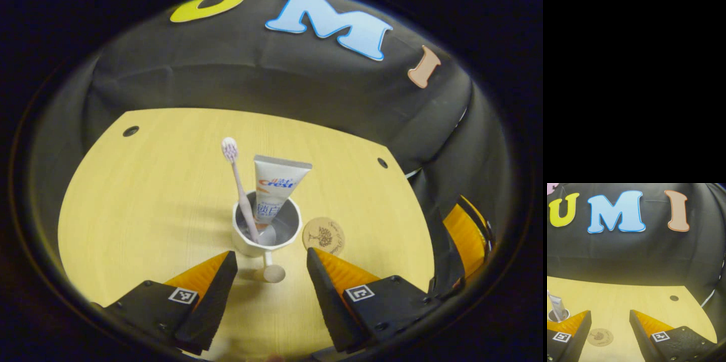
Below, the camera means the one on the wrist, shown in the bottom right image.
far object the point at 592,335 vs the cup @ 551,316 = the point at 592,335
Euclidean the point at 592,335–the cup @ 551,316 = 14.7 cm
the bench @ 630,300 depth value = 49.0 cm
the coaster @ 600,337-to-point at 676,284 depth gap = 39.6 cm
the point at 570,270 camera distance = 61.7 cm
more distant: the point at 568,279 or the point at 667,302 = the point at 568,279
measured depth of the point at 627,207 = 45.4 cm
